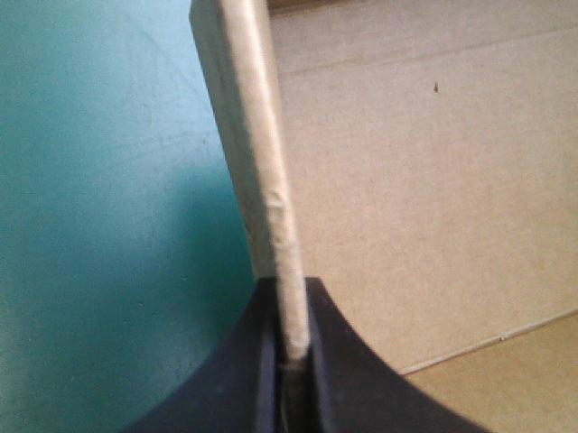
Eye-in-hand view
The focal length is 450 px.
[request] depth from camera for the spot at pixel x=44, y=67
No need to be exact.
[reply] 29 centimeters
[request] depth from camera for the spot at pixel x=200, y=392
No need to be exact.
[reply] 7 centimeters
[request] depth from camera for the spot at pixel x=57, y=275
No need to be exact.
[reply] 27 centimeters
